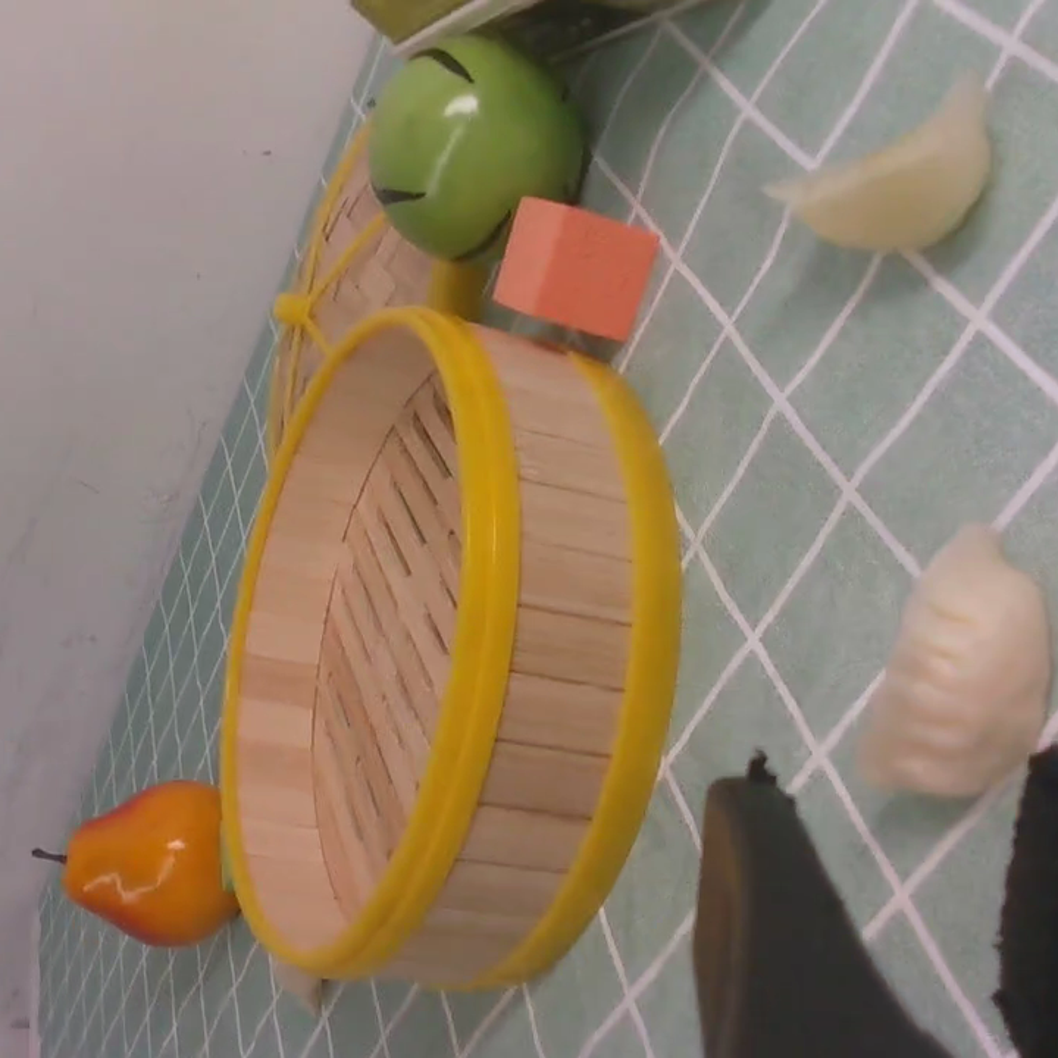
the dumpling longest dimension (inches) = 2
the steamer z distance from camera (inches) = 14
the dumpling distance to camera (inches) = 10
